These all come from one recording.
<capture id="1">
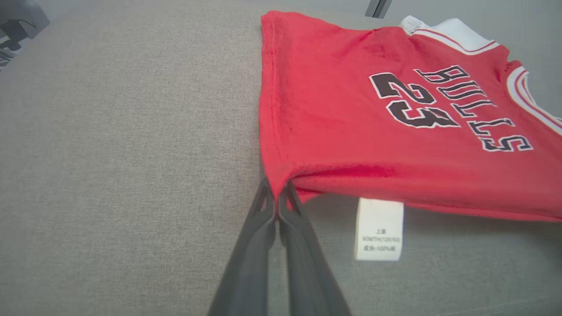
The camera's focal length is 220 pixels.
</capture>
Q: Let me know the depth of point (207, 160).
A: around 195 millimetres
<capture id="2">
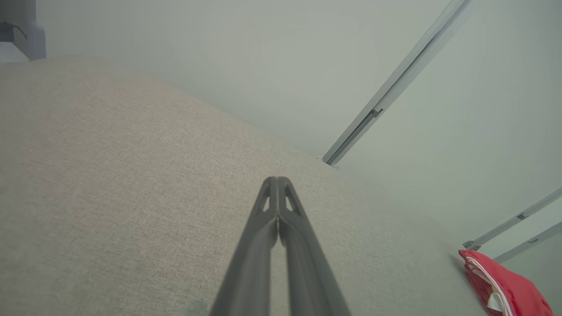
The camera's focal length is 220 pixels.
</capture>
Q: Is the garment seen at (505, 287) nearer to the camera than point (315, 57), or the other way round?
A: the garment seen at (505, 287)
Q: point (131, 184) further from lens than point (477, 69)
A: no
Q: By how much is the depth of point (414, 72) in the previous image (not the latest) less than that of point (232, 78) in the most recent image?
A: 373 millimetres
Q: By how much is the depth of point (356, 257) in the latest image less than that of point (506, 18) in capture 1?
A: 356 millimetres
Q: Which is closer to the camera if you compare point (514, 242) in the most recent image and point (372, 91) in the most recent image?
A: point (372, 91) in the most recent image
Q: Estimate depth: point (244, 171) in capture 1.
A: around 195 millimetres
